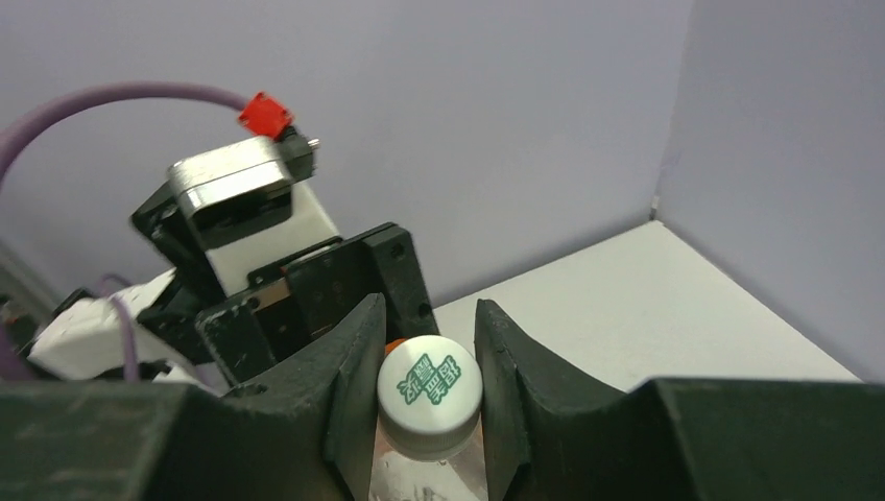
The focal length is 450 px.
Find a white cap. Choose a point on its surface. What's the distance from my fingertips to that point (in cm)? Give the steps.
Where the fingertips would meet: pixel (429, 305), depth ≈ 14.9 cm
White cap: pixel (428, 376), depth ≈ 12.4 cm
Forward = object depth - fingertip depth = 12.4 - 14.9 = -2.5 cm
Right of the fingertips ≈ 0.0 cm
Down from the fingertips ≈ 1.6 cm
Total distance = √(forward² + right² + down²) = √((-2.5)² + 0.0² + 1.6²) = 3.0 cm
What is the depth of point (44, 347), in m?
0.394
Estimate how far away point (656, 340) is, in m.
0.762
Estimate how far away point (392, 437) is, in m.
0.123
